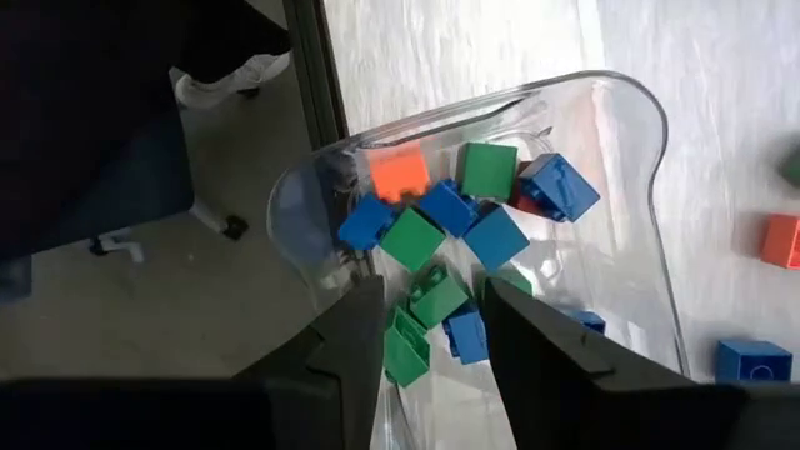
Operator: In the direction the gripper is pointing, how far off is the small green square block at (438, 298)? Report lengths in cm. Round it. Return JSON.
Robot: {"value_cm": 11}
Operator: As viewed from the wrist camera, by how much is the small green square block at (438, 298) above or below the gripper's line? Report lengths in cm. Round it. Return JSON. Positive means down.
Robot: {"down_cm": 7}
